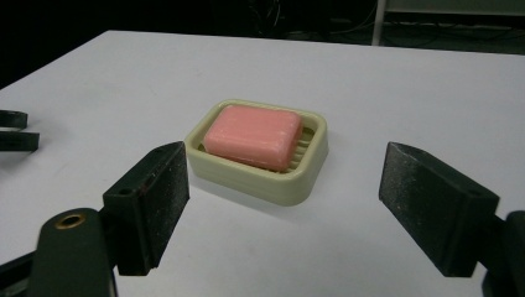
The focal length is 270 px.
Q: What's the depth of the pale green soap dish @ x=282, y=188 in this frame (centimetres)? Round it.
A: 21 cm
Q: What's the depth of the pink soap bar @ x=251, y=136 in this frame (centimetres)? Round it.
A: 22 cm
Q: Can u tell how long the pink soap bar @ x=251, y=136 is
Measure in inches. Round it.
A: 3 in
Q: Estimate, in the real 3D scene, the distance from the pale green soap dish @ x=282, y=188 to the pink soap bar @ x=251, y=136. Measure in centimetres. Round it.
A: 5 cm
